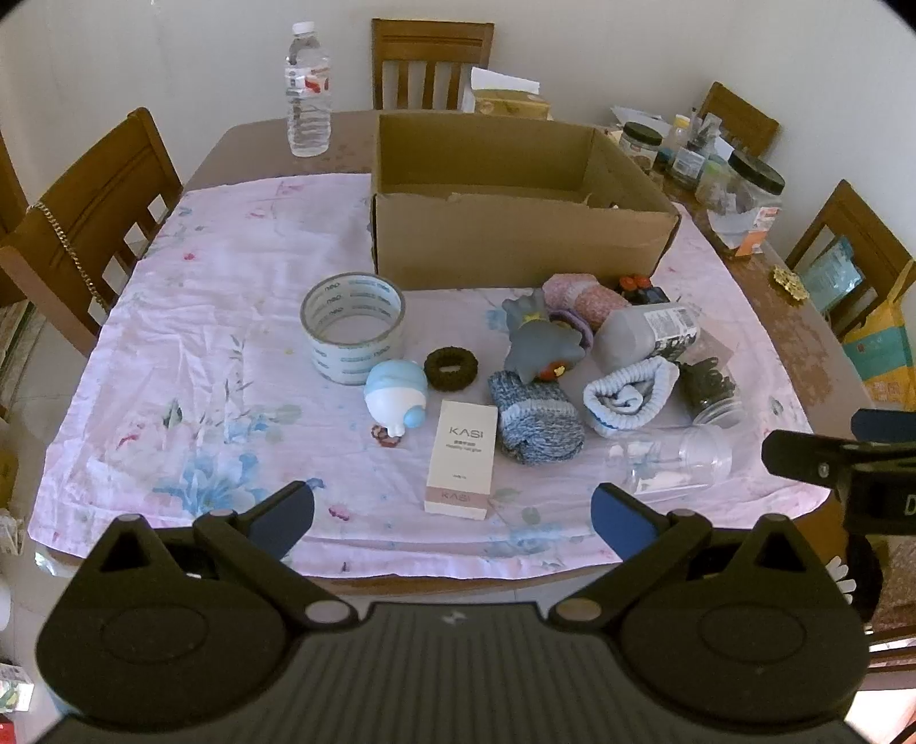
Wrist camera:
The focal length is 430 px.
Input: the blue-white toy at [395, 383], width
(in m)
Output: About 0.043 metres, judging by the image.
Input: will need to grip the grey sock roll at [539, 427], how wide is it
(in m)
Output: It's about 0.055 metres across.
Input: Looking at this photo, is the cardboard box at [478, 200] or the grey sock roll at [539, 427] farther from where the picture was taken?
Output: The cardboard box, it's more distant.
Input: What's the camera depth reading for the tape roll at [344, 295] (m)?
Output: Looks like 0.352 metres.
